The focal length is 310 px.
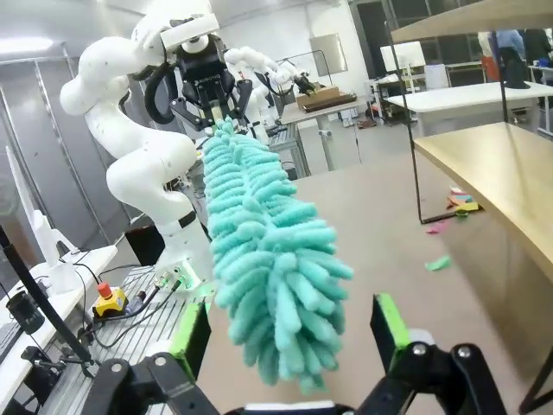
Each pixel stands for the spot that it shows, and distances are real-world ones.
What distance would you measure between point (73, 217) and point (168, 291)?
136.51 inches

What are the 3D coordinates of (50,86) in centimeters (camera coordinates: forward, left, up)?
(287.3, 280.7, 160.5)

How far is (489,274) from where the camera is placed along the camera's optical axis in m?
0.37

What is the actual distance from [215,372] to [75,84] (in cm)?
78.2

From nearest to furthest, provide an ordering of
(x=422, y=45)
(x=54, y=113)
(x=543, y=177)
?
1. (x=543, y=177)
2. (x=54, y=113)
3. (x=422, y=45)

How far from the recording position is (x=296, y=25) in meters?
4.86

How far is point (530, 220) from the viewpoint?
20.5cm

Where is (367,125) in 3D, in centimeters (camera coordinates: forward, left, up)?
(488.0, -150.8, 149.3)

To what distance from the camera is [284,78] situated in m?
2.00

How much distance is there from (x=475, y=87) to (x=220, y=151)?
213.7 cm

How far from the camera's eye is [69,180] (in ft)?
10.97

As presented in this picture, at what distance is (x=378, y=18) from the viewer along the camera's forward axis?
16.223ft

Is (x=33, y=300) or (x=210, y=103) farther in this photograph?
(x=33, y=300)

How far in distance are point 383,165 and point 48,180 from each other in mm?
3703

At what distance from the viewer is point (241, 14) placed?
15.022 feet

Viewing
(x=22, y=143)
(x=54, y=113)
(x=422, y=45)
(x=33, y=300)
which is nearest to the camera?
(x=33, y=300)

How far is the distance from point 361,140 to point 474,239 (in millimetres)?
4074

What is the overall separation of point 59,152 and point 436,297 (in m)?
4.14

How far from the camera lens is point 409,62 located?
14.012 ft

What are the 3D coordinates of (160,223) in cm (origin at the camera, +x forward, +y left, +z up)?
(75.7, 29.8, -2.0)

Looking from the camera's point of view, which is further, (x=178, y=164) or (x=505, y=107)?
(x=178, y=164)

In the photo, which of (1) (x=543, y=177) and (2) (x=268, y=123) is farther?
(2) (x=268, y=123)

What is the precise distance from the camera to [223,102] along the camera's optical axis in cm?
43.8
